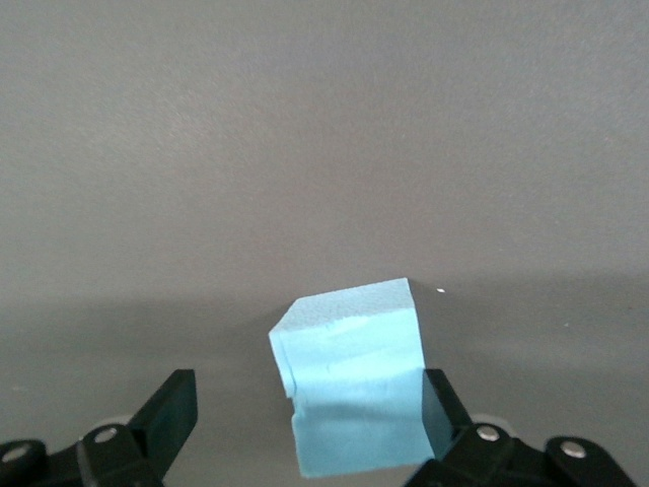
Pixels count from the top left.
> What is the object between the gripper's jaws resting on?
It is resting on a plain grey surface.
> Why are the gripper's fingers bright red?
They aren't red; they're black.
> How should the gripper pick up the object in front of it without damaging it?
Close the jaws gently on its sides, since it looks soft and could be squashed or torn.
> Please verify whether the lens is less than 26 cm from the blue block at (350, 386). Reply YES or NO.
YES.
> If you stretched a string from the point at (170, 217) straight to the blue block at (350, 386), how long would it be in cm?
~13.1 cm.
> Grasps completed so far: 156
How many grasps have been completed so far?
156 grasps
